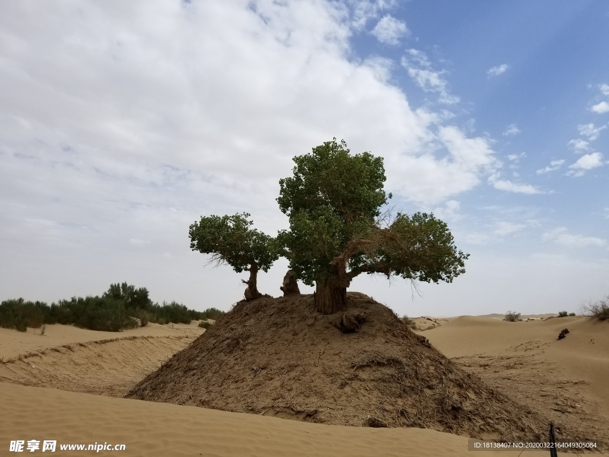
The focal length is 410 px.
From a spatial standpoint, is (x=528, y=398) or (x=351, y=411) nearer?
(x=351, y=411)

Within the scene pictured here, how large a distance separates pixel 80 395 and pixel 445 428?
326 inches

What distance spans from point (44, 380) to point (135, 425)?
11.2 m

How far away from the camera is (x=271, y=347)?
38.5 ft

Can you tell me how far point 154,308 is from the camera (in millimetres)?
32781

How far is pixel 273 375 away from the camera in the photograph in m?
10.5

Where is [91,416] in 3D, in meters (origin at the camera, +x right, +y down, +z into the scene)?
(-4.01, 3.54, 7.72)

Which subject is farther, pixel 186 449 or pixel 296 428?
pixel 296 428

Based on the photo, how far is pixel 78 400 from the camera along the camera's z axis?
8.80 metres

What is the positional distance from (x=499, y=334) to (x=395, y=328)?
1738cm

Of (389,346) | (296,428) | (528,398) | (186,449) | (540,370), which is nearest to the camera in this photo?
(186,449)

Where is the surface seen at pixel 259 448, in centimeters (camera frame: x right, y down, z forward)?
(-75, 361, 671)

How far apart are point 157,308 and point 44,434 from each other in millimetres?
27401

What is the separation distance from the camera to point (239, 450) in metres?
6.57

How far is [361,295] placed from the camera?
14.2m

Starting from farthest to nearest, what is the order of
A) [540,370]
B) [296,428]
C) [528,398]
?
[540,370]
[528,398]
[296,428]

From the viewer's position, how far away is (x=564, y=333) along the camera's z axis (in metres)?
21.4

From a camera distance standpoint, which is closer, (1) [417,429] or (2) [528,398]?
(1) [417,429]

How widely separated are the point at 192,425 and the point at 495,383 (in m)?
12.3

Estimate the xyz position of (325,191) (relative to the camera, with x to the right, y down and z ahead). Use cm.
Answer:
(66, -115, 1271)

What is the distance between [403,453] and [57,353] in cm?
1727

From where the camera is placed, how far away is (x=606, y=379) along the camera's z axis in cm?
1461

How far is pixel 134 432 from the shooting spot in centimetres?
694
